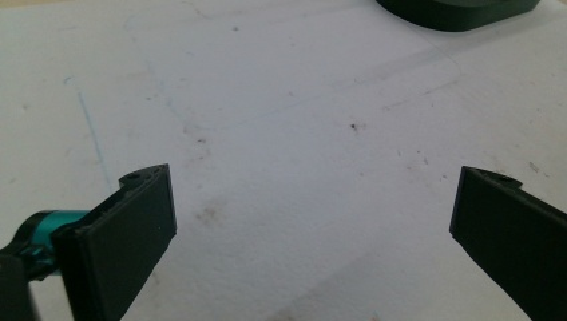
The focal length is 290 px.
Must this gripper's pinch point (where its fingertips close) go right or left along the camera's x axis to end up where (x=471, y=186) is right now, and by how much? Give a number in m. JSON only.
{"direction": "right", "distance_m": 0.047}

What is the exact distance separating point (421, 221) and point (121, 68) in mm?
248

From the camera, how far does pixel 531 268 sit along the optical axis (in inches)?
2.69

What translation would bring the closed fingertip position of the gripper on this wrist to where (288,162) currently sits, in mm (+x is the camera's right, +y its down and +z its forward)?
(-7, -6, 84)

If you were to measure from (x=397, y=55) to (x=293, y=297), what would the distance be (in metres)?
0.255

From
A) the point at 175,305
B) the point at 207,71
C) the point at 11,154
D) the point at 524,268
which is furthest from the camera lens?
the point at 207,71

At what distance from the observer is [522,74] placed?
1.007 ft

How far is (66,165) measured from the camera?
6.83 inches

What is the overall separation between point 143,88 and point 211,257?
14.1 cm

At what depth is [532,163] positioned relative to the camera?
228mm

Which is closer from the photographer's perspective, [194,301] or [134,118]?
[194,301]

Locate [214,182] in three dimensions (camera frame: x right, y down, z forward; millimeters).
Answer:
(-43, 14, 180)

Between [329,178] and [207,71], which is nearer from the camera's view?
[329,178]

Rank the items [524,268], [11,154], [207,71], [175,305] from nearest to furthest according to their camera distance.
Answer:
[524,268]
[175,305]
[11,154]
[207,71]

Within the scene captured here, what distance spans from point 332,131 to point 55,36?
24.2cm

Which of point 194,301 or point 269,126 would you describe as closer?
point 194,301

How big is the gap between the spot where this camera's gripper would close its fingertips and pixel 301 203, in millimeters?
69

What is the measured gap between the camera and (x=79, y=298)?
0.056 meters

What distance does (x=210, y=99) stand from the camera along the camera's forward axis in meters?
0.222

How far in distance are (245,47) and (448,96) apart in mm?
193

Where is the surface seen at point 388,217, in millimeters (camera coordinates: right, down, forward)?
(66, 36, 183)

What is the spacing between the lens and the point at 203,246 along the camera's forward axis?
157 millimetres

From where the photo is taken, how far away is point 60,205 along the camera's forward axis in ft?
0.522

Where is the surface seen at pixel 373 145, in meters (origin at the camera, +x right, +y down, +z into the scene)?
(0.067, -0.012, 0.217)

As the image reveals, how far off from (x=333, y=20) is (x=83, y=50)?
243mm

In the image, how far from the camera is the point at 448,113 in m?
0.252

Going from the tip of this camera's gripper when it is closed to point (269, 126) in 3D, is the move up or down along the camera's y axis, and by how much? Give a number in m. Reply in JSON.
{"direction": "up", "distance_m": 0.033}
